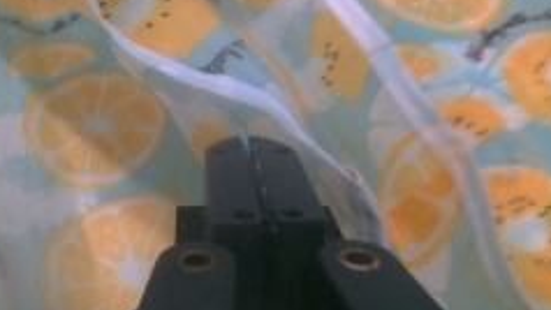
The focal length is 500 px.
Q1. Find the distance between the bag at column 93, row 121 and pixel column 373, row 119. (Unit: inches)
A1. 3.6 inches

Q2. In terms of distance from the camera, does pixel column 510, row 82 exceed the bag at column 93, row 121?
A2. Yes

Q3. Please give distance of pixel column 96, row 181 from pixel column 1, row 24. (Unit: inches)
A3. 2.8 inches

